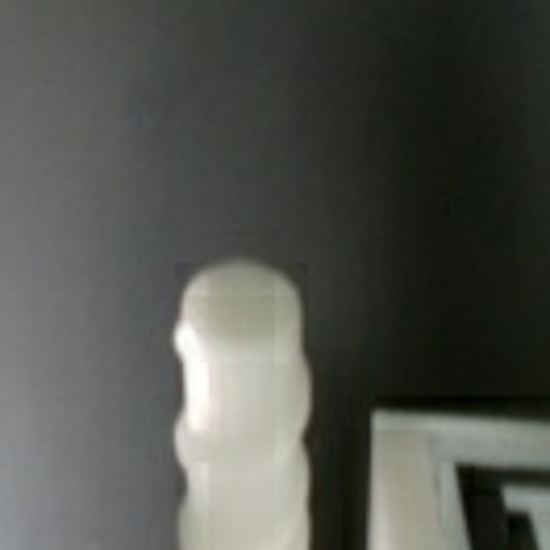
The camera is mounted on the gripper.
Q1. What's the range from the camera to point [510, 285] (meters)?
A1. 0.095 meters

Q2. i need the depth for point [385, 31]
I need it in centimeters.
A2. 8.8 centimeters

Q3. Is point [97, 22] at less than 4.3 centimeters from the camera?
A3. no

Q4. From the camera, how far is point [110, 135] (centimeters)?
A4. 9.5 centimeters

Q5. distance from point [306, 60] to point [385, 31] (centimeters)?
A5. 1.1 centimeters

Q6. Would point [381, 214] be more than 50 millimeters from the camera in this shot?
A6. yes

